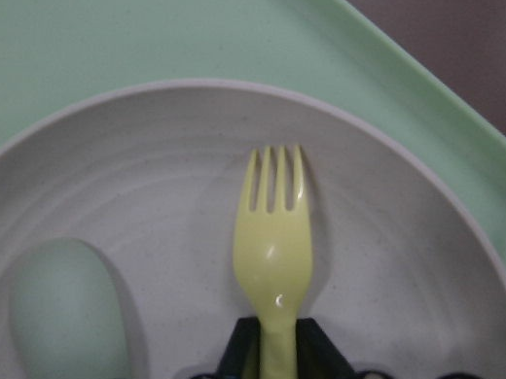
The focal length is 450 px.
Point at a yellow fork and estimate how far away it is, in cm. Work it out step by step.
Location: (273, 263)
Edge pixels: (237, 280), (308, 280)
Apparent size = 308 − 237 = 71 px
Physical size ≈ 2.3 cm
Distance = focal length × physical size / apparent size = 450 × 2.3 / 71 = 14.6 cm
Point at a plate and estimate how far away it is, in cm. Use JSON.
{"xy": [133, 173], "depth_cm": 15.7}
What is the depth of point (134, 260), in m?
0.158
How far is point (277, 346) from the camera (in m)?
0.139
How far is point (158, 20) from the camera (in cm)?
17.4
